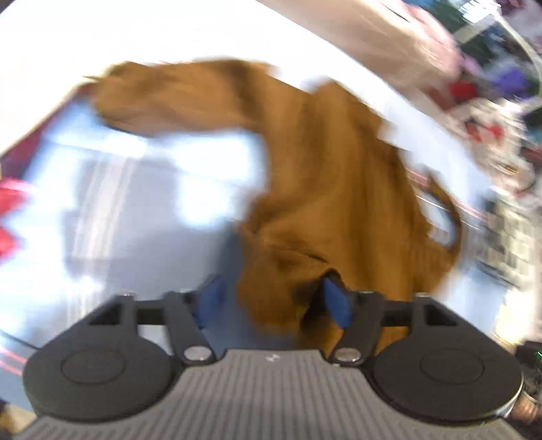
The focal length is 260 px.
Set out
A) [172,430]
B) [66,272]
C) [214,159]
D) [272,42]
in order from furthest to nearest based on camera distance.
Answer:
[272,42], [214,159], [66,272], [172,430]

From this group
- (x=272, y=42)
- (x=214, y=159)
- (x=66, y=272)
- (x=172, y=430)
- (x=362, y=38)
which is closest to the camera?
(x=172, y=430)

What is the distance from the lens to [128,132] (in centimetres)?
17.1

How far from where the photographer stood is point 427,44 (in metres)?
0.795

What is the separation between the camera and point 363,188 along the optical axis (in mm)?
233

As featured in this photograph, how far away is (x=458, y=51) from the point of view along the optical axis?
88.4 cm

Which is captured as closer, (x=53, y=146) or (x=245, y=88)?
(x=53, y=146)

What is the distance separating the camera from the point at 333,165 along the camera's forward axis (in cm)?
21.4

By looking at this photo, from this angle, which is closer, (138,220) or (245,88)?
(138,220)

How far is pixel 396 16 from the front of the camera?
2.387 ft

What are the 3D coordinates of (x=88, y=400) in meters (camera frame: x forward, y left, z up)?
(0.035, 0.040, -0.040)

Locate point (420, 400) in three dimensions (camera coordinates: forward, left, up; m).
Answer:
(0.040, -0.034, -0.041)

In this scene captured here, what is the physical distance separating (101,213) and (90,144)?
55 millimetres

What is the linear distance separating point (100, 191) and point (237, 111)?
0.135m

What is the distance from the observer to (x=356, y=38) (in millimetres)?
886

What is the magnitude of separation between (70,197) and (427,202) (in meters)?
0.431

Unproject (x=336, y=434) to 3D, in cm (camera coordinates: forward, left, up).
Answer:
(3.6, -1.3, -4.2)

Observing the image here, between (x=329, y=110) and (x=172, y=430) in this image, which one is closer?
(x=172, y=430)

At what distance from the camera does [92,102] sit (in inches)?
6.15

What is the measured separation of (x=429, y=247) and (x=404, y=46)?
1074 millimetres

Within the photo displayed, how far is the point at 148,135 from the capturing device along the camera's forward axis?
179 mm

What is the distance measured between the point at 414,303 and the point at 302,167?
0.506 feet

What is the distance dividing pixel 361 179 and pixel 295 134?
76mm
